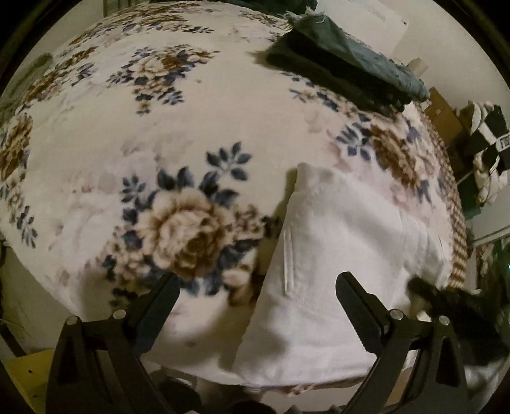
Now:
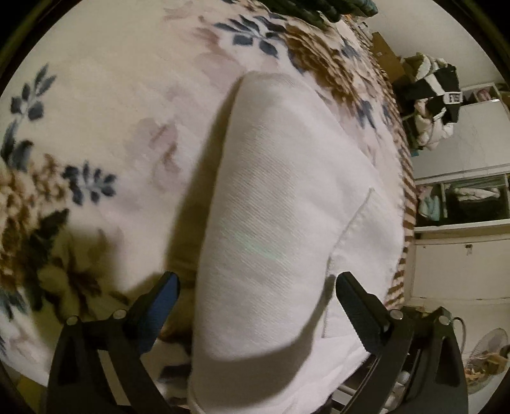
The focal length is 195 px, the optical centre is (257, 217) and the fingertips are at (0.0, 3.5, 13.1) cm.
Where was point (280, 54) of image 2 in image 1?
[371, 158]
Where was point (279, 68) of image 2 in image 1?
[371, 171]
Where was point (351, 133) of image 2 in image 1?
[411, 209]
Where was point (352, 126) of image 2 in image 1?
[413, 204]
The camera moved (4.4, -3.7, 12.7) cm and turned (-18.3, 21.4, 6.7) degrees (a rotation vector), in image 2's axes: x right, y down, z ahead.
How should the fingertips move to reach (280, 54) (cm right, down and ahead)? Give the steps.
Same point in image 1: (371, 158)
Lens distortion: too large to triangulate
Depth by eye ≈ 14.4 cm
Right of the camera ≈ 2.4 cm
Down from the camera ≈ -16.4 cm
From the fingertips = (right, down, depth) - fingertips = (2.4, -16.4, 14.4) - (0.0, 3.5, 13.1) = (2.4, -19.9, 1.3) cm
Would the fingertips close on that exact spot? no
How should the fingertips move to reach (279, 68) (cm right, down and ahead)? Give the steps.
Same point in image 1: (371, 171)
Lens distortion: too large to triangulate
Depth by eye ≈ 14.1 cm
Right of the camera ≈ 2.1 cm
Down from the camera ≈ -13.8 cm
From the fingertips = (right, down, depth) - fingertips = (2.1, -13.8, 14.1) - (0.0, 3.5, 13.1) = (2.1, -17.3, 1.0) cm
Would the fingertips close on that exact spot? no
